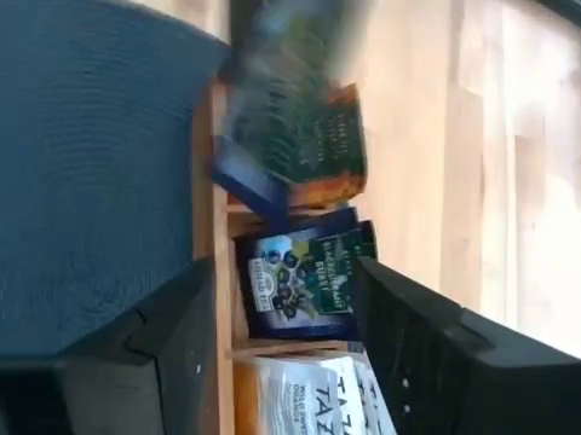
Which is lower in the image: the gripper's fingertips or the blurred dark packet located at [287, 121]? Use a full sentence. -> The gripper's fingertips are lower in the image.
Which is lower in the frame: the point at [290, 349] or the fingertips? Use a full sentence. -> The point at [290, 349] is lower in the frame.
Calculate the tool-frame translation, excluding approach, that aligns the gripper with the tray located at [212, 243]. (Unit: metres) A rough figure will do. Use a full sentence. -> To center the tray located at [212, 243] on the tool axis, the gripper moves 0.03 metres left and 0.04 metres down.
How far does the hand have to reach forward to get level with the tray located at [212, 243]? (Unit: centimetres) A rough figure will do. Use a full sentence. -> Along where the gripper points, the separation between its tips and the tray located at [212, 243] is 12 centimetres.
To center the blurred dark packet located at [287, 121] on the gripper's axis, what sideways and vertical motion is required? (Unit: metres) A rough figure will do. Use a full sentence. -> The sideways and vertical offset from the gripper's axis to the blurred dark packet located at [287, 121] is 0.01 metres right and 0.03 metres up.
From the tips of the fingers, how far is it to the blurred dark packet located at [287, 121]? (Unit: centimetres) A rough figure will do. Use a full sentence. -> The blurred dark packet located at [287, 121] sits 14 centimetres from the gripper's fingertips.
